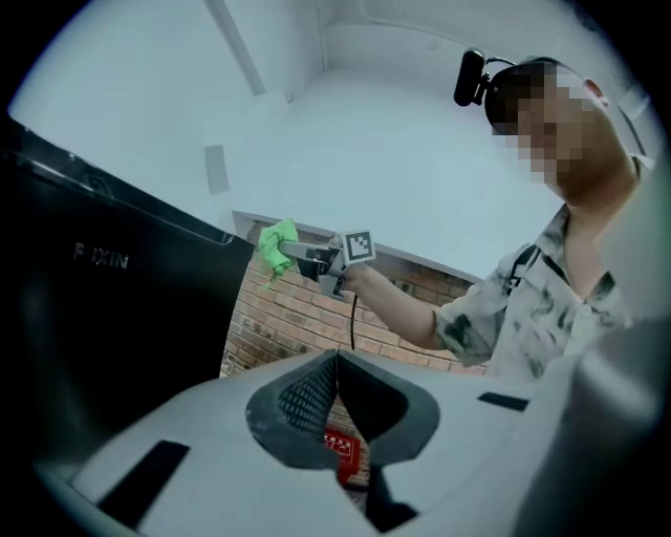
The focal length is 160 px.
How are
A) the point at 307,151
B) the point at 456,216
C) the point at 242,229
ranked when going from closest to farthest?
the point at 456,216 → the point at 307,151 → the point at 242,229

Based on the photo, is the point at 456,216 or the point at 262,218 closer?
the point at 456,216

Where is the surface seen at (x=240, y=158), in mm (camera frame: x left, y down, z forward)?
(505, -583, 661)

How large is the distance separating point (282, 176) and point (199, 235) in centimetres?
64.2

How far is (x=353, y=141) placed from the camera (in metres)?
0.64

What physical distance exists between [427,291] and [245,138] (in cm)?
126.5

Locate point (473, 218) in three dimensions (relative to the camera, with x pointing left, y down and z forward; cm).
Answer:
(-61.3, -22.5, 55.8)

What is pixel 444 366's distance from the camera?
1.960 ft

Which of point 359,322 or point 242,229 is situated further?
point 242,229

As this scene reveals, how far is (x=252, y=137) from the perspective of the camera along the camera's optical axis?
2.299 ft

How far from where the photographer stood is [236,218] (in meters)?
0.73

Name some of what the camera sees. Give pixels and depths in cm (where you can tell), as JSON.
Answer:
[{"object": "cloth", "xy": [274, 250], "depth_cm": 30.7}, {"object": "fridge door", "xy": [94, 315]}]

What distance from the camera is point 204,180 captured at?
59.8 cm

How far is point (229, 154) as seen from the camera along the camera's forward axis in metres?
0.54

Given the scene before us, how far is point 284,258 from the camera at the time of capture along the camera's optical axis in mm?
312

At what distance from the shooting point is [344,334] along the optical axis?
677mm

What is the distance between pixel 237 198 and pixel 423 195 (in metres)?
0.86

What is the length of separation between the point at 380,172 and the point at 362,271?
0.53 meters
